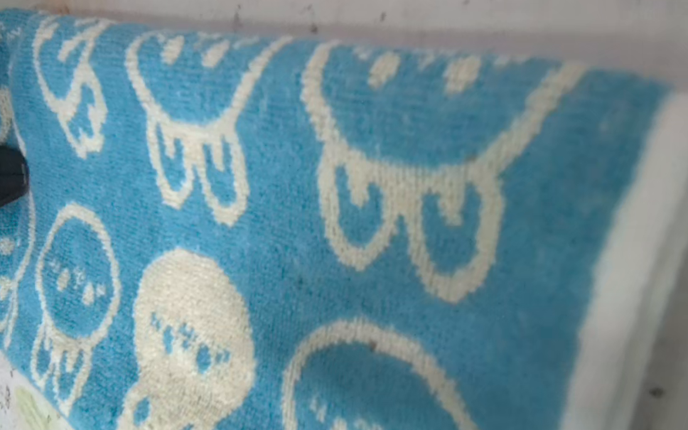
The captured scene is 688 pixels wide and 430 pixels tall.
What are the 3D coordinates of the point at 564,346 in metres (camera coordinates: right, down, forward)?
(0.037, 0.021, 0.079)

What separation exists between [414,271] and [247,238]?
46mm

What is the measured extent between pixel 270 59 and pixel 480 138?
0.170 feet

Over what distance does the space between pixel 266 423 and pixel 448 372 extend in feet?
0.174

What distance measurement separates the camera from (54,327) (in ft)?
0.588

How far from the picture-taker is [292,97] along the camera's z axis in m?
0.106

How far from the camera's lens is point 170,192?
0.133 meters

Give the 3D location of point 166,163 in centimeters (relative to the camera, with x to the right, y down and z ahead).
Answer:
(-4.9, -1.3, 13.3)

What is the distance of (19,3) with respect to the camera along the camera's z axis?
0.200m

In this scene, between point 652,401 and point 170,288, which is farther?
point 170,288

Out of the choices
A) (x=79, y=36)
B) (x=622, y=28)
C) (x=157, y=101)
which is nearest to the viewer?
(x=622, y=28)

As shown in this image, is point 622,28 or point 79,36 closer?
point 622,28

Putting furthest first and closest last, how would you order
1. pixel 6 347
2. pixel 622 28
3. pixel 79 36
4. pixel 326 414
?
pixel 6 347, pixel 79 36, pixel 326 414, pixel 622 28

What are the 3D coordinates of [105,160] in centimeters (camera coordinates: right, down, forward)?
(-7.6, -1.6, 15.1)

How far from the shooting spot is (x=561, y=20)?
9.0cm

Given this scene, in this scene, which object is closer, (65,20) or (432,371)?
(432,371)

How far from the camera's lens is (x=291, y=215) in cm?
11.0

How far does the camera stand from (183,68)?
12.4 cm

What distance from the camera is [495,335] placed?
86mm

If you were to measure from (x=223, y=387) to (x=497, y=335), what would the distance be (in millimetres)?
77

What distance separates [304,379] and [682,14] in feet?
0.323

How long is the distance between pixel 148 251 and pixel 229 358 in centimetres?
4.2

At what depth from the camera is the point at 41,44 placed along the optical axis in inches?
6.48
